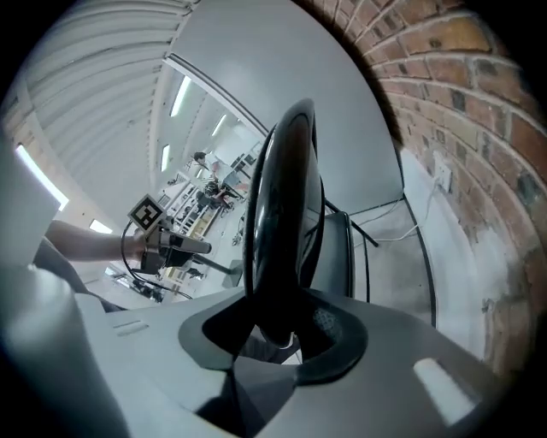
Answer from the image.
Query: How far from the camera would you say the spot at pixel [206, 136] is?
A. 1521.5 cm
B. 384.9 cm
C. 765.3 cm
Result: B.
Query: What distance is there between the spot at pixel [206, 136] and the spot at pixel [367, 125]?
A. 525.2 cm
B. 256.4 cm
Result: A.
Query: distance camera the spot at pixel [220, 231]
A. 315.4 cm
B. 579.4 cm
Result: A.
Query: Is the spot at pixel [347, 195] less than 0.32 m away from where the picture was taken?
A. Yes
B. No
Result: B.
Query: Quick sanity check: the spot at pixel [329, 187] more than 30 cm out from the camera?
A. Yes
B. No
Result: A.
